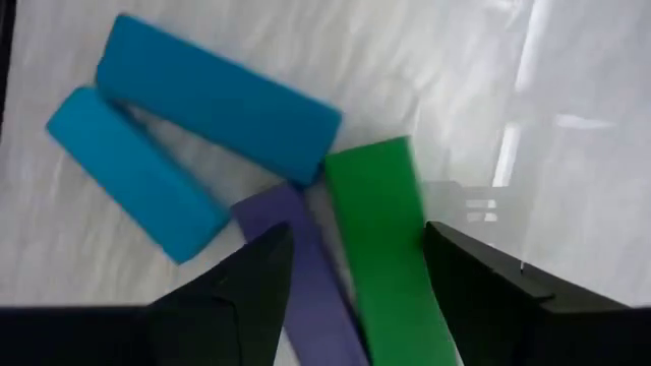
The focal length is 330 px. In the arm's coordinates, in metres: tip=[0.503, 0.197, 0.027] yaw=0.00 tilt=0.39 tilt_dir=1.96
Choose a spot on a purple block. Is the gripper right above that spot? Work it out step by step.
Purple block: at (300, 258)
Spot straight below the gripper: (357, 238)
Offset right in the picture ≈ -0.020 m
Offset up in the picture ≈ -0.008 m
Picture right, in the arm's axes = (cos(yaw), sin(yaw)) = (cos(0.00), sin(0.00)) = (1.000, 0.000)
Picture up, in the arm's axes = (-sin(yaw), cos(yaw)) = (0.000, 1.000)
Move = offset right × picture right + offset up × picture up = -0.020 × (1.000, 0.000) + (-0.008) × (0.000, 1.000) = (-0.020, -0.008) m
Goal = tip + move = (0.503, 0.197) + (-0.020, -0.008) = (0.483, 0.189) m
Distance to move = √((-0.020)² + (-0.008)²) = 0.022 m
Lined up (within 0.02 m)? 0.022 ≥ 0.02, so no
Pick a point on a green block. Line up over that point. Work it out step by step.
Green block: at (381, 229)
Spot straight below the gripper: (357, 238)
Offset right in the picture ≈ 0.009 m
Offset up in the picture ≈ 0.003 m
Picture right, in the arm's axes = (cos(yaw), sin(yaw)) = (cos(0.00), sin(0.00)) = (1.000, 0.000)
Picture up, in the arm's axes = (-sin(yaw), cos(yaw)) = (0.000, 1.000)
Move = offset right × picture right + offset up × picture up = 0.009 × (1.000, 0.000) + 0.003 × (0.000, 1.000) = (0.009, 0.003) m
Goal = tip + move = (0.503, 0.197) + (0.009, 0.003) = (0.512, 0.200) m
Distance to move = √(0.009² + 0.003²) = 0.009 m
Lined up before the move (within 0.02 m)? 0.009 < 0.02, so yes
